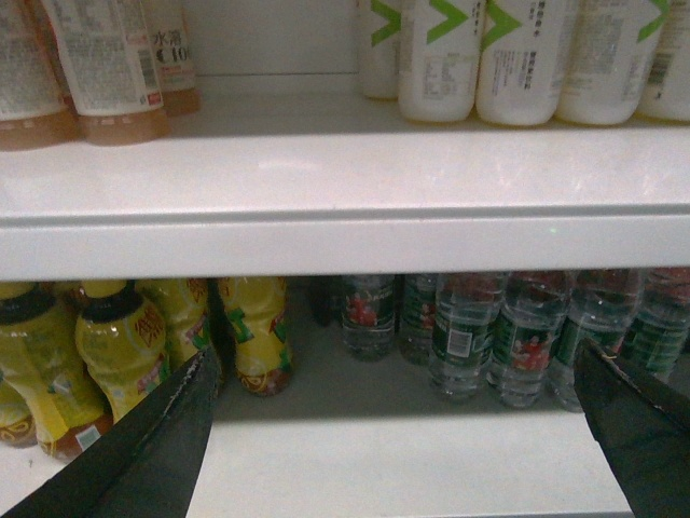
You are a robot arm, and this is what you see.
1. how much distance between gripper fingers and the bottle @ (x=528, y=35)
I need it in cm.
30.4 centimetres.
